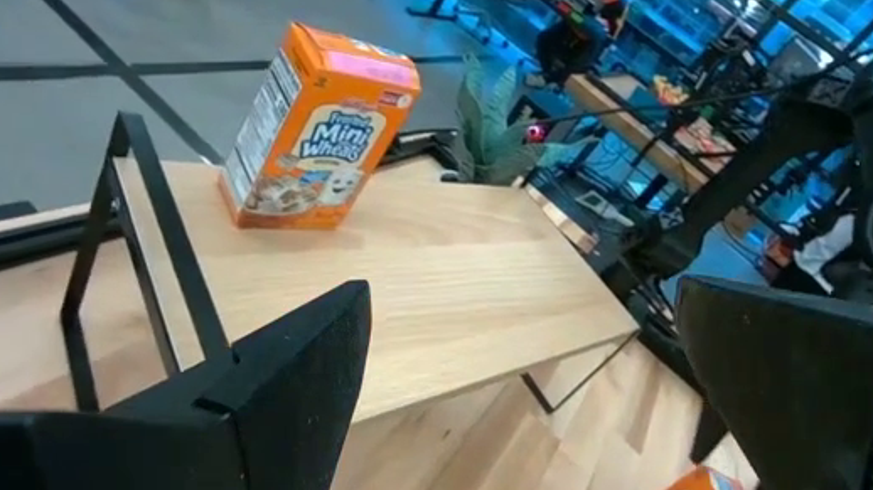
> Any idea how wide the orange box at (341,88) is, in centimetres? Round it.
about 8 centimeters
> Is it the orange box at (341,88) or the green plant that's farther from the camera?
the green plant
